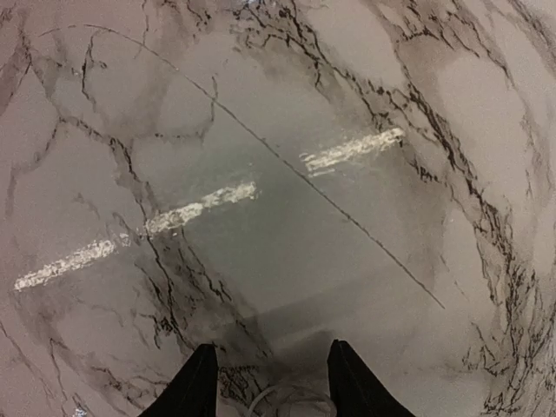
[request] What is the depth value of point (234, 281) (inches)? Tell me briefly.
[reply] About 3.9 in from the camera.
[request] What is the depth value of point (459, 214) (inches)? Tell me briefly.
[reply] About 3.8 in from the camera.
[request] What is the depth value of point (205, 350) (inches)? Tell me briefly.
[reply] About 3.4 in from the camera.
[request] What is the depth value of point (274, 82) (inches)? Tell me briefly.
[reply] About 3.7 in from the camera.
[request] What is the depth value of point (201, 377) (inches)? Tell me briefly.
[reply] About 2.9 in from the camera.
[request] What is the depth value of point (297, 195) (inches)? Tell me briefly.
[reply] About 3.8 in from the camera.
[request] From the camera, how far is point (217, 164) (inches)? Tell me briefly.
[reply] That's 3.8 in.
